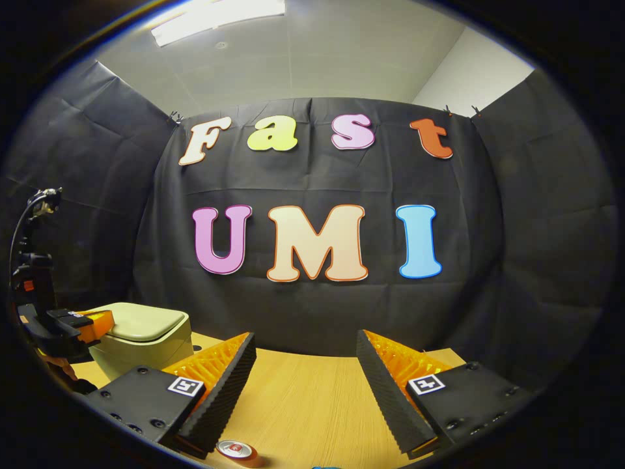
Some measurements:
Question: What's the distance from my viewpoint to the table at pixel (308, 403)? Answer in a sentence.
Answer: The camera sees the table at pixel (308, 403) at a depth of 372 mm.

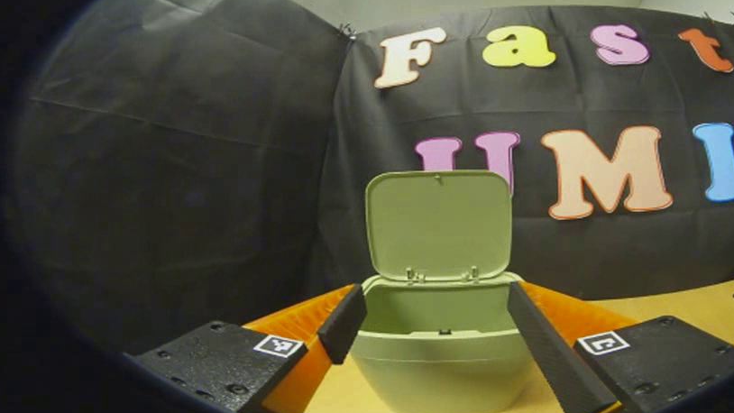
Question: What's the distance from my viewpoint to the spot at (660, 288)? Answer in a sentence.
Answer: The camera sees the spot at (660, 288) at a depth of 435 mm.

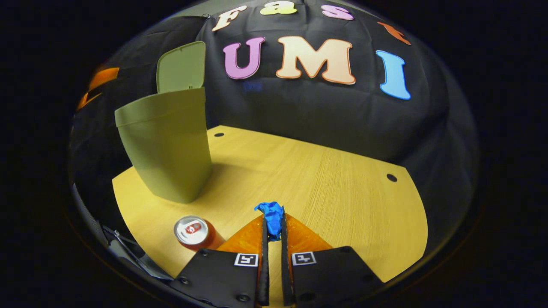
Question: What's the distance from my viewpoint to the pale green plastic bin at pixel (167, 146)? Answer in a sentence.
Answer: The camera sees the pale green plastic bin at pixel (167, 146) at a depth of 203 mm.

